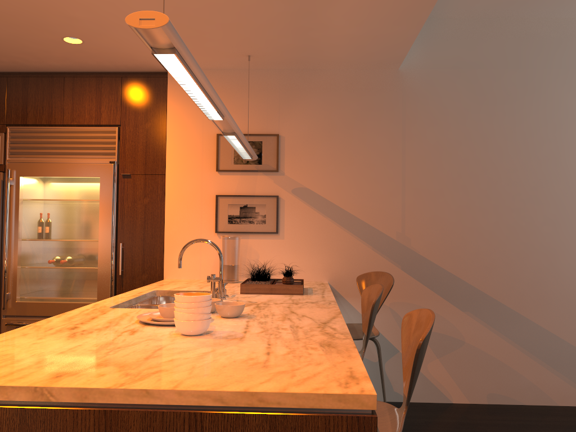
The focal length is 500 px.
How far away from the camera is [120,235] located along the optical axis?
4.00 meters

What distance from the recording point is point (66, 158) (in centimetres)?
405

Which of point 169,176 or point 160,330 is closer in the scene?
point 160,330

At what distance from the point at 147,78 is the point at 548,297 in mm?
3598

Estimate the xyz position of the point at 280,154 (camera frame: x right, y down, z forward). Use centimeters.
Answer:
(-6, -49, 394)

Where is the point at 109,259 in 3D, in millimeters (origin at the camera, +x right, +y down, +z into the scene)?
(-1420, 343, 3978)

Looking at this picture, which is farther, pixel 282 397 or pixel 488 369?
pixel 488 369

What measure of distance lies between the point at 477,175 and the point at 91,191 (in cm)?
306

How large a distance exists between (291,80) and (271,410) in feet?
10.4

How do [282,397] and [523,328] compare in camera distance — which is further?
[523,328]

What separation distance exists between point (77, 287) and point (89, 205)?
2.19 feet

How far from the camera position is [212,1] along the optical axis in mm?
2808

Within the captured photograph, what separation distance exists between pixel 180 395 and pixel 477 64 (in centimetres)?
361

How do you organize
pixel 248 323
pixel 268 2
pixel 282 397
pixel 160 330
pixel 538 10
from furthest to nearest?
pixel 538 10 > pixel 268 2 > pixel 248 323 > pixel 160 330 > pixel 282 397

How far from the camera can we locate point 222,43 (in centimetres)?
344

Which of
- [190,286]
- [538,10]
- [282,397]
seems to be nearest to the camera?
[282,397]

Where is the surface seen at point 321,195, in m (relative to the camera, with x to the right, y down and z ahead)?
(0.26, -0.16, 3.92)

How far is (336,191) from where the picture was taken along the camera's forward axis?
154 inches

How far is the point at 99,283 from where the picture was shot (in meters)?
3.97

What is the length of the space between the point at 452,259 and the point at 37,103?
3551 mm

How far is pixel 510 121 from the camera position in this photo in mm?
3884

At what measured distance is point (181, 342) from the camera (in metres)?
1.72

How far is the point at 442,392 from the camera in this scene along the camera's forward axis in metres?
3.83
